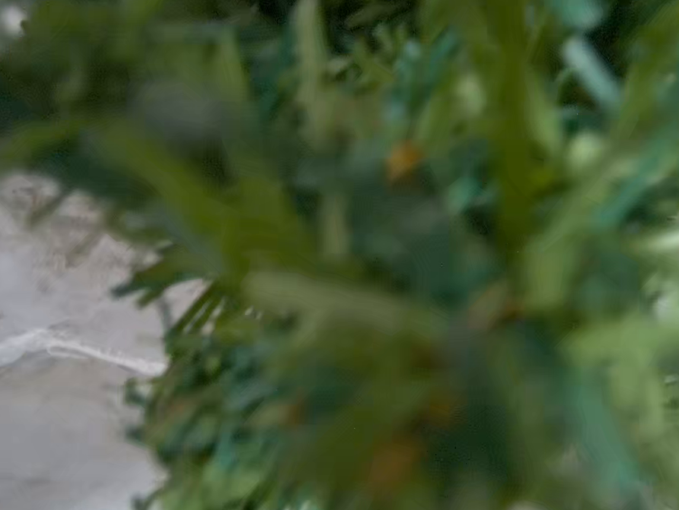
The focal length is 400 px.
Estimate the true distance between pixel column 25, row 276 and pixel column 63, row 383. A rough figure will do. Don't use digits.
Three inches
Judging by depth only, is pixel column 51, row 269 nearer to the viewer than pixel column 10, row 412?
No
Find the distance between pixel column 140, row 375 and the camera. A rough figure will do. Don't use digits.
Nine inches
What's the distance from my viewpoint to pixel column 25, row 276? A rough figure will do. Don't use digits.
Ten inches
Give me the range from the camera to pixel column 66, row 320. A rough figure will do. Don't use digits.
Ten inches
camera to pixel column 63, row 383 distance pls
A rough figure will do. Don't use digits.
Nine inches
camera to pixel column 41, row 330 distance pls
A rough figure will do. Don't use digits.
Ten inches
